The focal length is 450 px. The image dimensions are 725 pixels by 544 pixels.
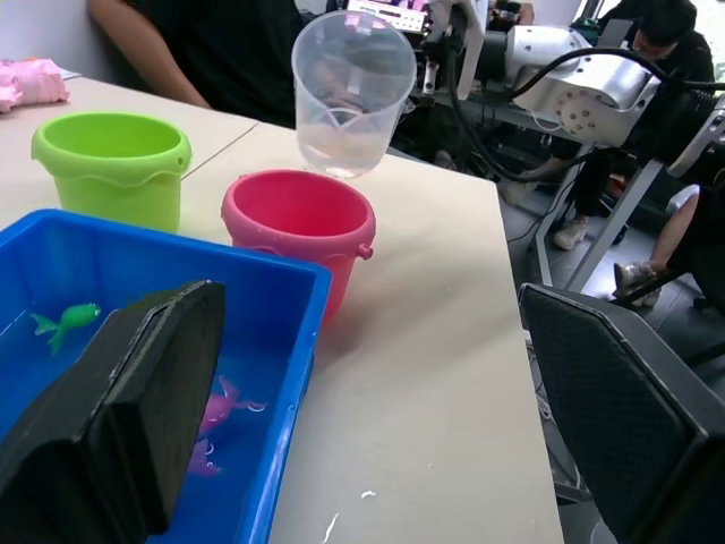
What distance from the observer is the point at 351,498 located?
24.2cm

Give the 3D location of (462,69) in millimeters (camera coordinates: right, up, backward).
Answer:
(84, 157, -349)

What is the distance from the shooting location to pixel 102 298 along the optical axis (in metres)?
0.303

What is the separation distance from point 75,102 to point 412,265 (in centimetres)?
56.3

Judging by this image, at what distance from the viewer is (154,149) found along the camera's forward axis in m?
0.408

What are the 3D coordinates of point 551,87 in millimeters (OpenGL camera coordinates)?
(156, 144, -352)

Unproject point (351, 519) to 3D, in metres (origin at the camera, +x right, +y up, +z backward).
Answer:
(-0.002, -0.132, -0.233)

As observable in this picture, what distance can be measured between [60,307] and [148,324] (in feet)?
0.897

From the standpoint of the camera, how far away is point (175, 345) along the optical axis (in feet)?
0.224

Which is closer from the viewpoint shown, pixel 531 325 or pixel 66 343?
pixel 531 325

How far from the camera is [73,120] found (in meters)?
0.373

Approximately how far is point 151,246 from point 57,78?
0.500 meters

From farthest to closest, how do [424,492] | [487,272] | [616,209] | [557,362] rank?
[616,209] → [487,272] → [424,492] → [557,362]

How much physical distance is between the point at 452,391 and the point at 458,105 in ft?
0.753

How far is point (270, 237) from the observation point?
28.8cm

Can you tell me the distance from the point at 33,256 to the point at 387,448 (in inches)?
9.61

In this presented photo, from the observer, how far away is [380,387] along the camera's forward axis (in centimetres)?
31.5

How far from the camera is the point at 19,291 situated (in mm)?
261

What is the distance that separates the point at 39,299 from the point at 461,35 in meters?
0.346

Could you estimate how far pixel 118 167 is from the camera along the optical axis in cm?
32.3

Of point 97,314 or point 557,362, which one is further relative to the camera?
point 97,314

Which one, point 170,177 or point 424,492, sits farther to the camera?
point 170,177

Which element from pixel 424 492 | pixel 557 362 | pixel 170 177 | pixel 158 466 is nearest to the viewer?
pixel 158 466
